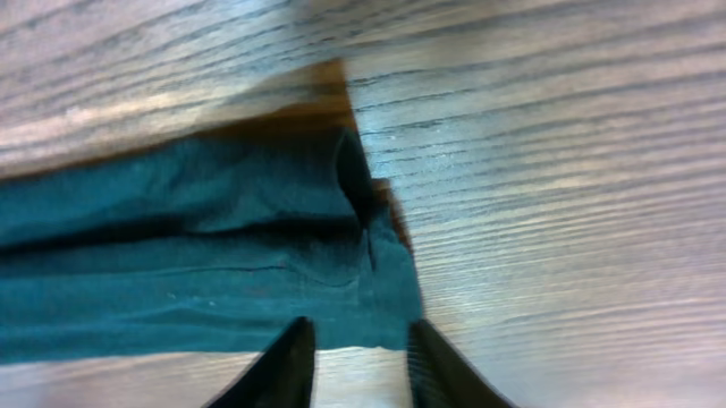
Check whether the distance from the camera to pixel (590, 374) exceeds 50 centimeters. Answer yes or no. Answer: No.
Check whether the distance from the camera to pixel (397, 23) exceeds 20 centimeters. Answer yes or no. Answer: No.
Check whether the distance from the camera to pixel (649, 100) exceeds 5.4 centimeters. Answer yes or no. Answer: Yes.
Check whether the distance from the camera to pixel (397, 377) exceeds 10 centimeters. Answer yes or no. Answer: Yes.
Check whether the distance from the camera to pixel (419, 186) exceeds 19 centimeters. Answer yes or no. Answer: No.
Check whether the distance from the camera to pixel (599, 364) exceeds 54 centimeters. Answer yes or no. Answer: No.
